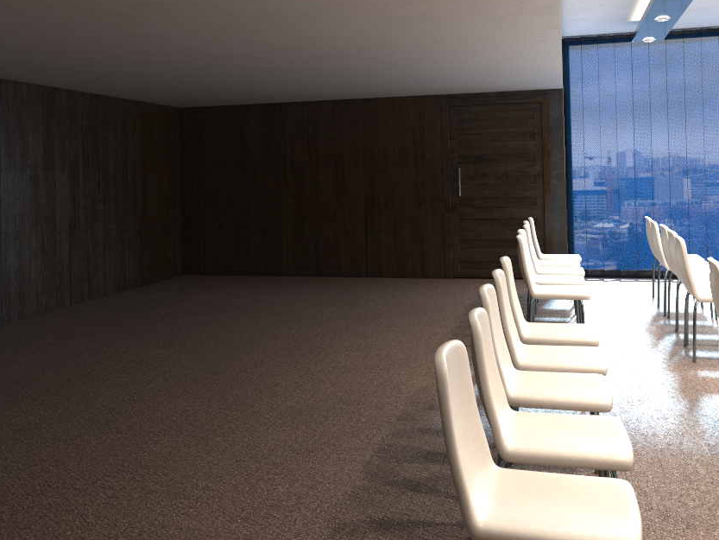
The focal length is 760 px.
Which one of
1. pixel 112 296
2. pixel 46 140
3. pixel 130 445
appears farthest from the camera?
pixel 112 296

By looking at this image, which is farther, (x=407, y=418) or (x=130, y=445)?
(x=407, y=418)

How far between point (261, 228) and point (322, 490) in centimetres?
751

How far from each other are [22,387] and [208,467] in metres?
2.19

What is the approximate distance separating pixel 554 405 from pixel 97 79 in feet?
20.1

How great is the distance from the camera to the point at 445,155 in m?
10.00

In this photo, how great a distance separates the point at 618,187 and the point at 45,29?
7.24m

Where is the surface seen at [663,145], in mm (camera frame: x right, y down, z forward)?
(3853, -1573, 9513)

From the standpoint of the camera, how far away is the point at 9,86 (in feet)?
24.6

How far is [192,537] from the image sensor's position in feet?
10.3

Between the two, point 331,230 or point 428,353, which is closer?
point 428,353

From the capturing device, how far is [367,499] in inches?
137

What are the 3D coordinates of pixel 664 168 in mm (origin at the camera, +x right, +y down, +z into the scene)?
(3862, -1291, 9551)

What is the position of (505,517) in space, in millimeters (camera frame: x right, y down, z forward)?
(401, 671, 2208)

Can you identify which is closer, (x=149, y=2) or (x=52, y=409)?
(x=149, y=2)

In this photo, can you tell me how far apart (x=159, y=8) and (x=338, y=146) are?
600cm

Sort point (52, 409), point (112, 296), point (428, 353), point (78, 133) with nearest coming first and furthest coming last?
1. point (52, 409)
2. point (428, 353)
3. point (78, 133)
4. point (112, 296)

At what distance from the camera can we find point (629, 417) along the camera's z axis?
4483mm

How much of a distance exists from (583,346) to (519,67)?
4.01 m

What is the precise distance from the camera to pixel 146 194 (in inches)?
399

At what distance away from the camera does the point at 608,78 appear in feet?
31.4

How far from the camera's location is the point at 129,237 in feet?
32.1

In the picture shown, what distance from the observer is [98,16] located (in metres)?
4.65
